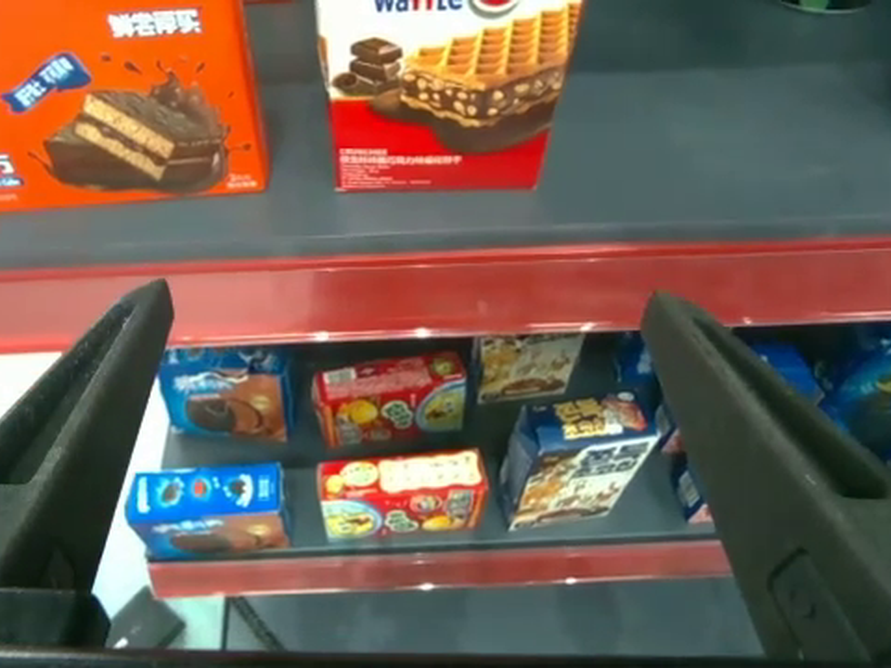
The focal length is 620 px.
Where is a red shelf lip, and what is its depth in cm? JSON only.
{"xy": [554, 288], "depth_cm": 26.4}
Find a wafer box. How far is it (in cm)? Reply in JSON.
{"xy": [442, 67], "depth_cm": 23.4}
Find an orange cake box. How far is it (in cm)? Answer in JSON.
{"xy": [21, 104], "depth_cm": 23.7}
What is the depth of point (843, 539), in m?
0.073
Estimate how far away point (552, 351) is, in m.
0.572
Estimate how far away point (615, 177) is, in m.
0.288
